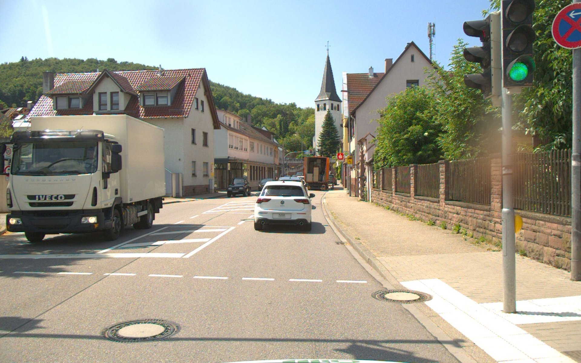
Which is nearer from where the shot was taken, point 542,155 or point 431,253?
point 542,155

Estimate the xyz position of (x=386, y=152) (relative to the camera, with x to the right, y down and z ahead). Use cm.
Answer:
(460, -128, 2467)

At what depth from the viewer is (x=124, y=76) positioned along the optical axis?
48.5 m

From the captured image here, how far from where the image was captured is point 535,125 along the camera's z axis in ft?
29.6

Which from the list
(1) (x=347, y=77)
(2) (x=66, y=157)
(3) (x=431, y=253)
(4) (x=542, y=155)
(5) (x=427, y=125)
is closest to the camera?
(4) (x=542, y=155)

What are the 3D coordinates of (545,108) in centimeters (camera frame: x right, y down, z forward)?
(445, -119, 870)

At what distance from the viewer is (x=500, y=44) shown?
5459 mm

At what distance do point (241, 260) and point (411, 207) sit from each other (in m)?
10.1

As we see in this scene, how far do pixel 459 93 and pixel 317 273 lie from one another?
7477mm

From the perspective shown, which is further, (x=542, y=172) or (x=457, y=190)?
(x=457, y=190)

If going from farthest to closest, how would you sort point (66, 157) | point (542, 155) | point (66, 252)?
point (66, 157) → point (66, 252) → point (542, 155)

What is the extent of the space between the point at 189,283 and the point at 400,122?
15.9 metres

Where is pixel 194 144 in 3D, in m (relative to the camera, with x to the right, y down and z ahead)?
(-9.52, -3.11, 46.19)

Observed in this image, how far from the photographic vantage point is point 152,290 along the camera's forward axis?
21.9 feet

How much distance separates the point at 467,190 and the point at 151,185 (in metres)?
9.06

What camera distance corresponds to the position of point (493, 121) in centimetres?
1292

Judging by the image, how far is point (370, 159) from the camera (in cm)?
2862

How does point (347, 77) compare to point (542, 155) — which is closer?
point (542, 155)

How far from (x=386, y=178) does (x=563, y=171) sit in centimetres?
1608

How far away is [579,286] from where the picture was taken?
20.8ft

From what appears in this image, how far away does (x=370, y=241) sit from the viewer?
11.4 m

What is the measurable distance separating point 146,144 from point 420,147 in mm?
12234

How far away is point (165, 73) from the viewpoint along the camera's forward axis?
48.0m
